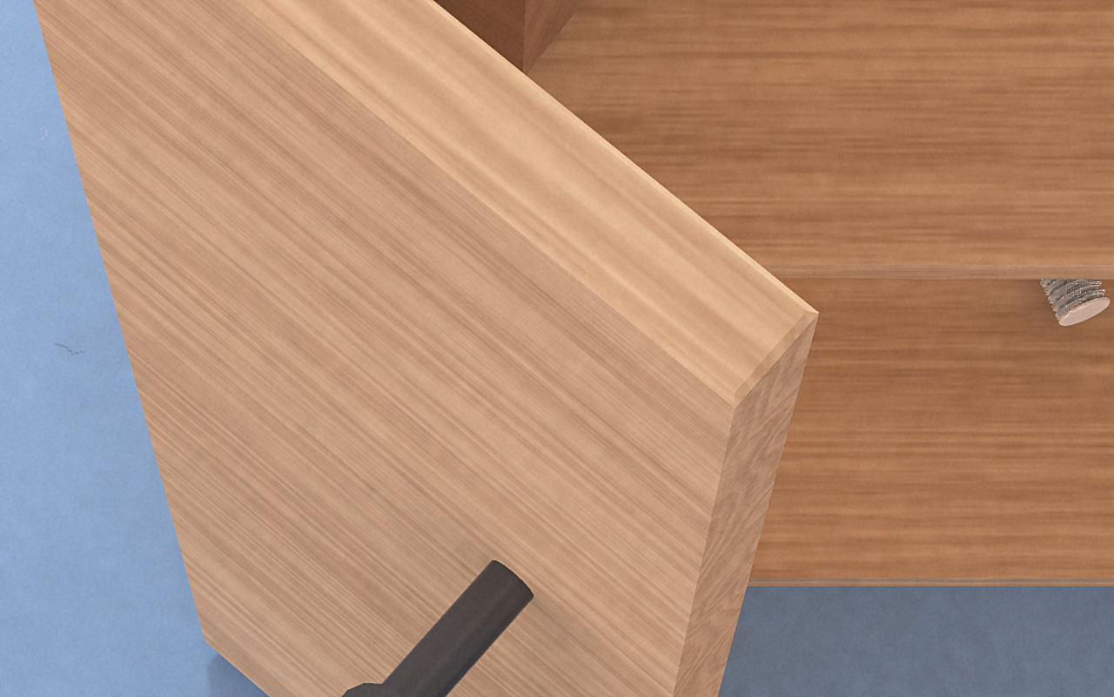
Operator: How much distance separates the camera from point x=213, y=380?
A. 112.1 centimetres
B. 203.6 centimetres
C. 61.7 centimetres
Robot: C.
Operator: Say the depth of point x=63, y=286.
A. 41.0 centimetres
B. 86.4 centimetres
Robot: B.
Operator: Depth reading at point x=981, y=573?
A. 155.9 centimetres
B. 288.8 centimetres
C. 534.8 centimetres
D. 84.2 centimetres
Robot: D.
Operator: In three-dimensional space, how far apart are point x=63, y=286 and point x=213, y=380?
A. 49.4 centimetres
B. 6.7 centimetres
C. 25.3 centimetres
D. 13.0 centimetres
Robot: C.
